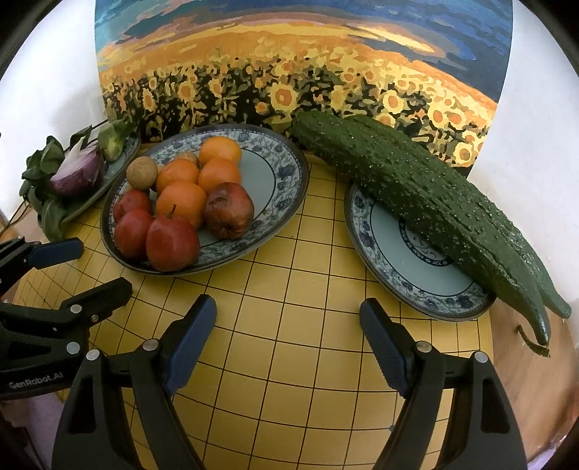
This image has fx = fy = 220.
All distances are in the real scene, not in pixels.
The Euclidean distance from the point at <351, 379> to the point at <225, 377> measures 6.6 centimeters.
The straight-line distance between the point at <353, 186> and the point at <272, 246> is 7.5 centimeters.
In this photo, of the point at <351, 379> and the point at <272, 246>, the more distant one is the point at <272, 246>.
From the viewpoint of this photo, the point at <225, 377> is 9.7 centimeters away.
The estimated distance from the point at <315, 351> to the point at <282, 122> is 20.5 centimeters.
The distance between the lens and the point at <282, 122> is 20.4 centimeters.
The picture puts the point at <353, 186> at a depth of 15.9 centimeters.
